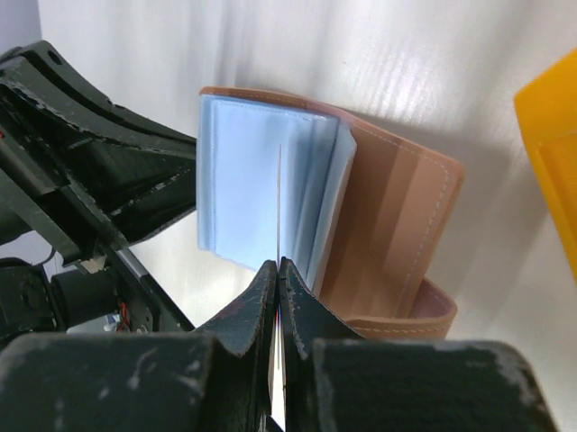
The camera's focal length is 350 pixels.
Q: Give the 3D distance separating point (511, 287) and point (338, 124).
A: approx 96 millimeters
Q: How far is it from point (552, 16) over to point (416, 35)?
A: Close to 43 millimeters.
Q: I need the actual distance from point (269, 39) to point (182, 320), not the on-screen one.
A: About 255 millimeters.
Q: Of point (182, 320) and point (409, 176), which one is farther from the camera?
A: The more distant is point (182, 320).
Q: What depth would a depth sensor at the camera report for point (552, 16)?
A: About 106 millimeters from the camera.
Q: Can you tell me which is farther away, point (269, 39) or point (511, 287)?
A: That's point (269, 39).
